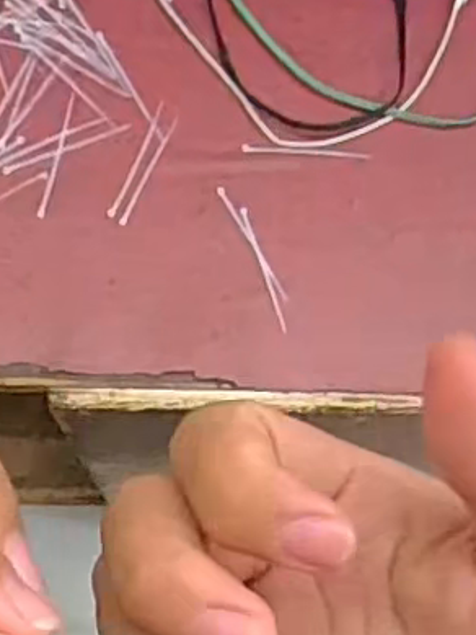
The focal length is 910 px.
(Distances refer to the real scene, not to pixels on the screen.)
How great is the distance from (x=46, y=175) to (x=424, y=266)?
0.281m

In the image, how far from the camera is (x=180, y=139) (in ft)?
2.266

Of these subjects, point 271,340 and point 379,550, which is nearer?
point 379,550

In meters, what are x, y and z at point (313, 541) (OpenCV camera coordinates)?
(0.013, 0.038, 0.152)

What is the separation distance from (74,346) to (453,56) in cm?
36.1

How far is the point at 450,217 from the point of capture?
0.684 meters

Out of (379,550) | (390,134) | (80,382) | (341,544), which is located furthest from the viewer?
(390,134)

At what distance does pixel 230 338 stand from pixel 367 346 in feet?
0.322

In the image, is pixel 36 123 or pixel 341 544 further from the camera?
pixel 36 123

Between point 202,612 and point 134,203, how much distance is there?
548mm

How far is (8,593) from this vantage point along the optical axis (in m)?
0.130

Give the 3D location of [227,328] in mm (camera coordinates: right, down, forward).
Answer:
(-7, 9, 655)

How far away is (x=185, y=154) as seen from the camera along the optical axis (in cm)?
68.7

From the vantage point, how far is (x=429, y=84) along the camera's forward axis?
2.346 feet

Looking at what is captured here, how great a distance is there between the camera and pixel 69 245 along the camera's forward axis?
26.20 inches

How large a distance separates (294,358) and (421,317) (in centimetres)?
9.9

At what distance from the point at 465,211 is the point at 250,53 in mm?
199

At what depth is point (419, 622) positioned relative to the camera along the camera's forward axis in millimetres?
182

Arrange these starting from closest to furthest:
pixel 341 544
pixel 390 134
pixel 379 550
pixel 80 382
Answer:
pixel 341 544 → pixel 379 550 → pixel 80 382 → pixel 390 134

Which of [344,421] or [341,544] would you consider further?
[344,421]

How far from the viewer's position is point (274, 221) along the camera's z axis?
678 millimetres

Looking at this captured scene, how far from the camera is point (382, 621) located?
0.187 metres

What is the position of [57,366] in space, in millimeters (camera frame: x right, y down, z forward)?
(-126, 35, 639)
